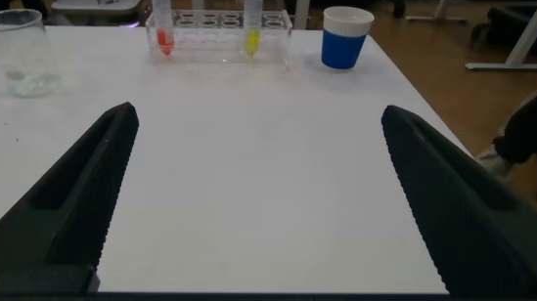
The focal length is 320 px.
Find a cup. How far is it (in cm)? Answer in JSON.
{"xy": [348, 21], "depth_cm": 52.8}
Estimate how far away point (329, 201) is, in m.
0.331
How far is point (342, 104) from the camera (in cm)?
47.4
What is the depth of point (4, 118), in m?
0.429
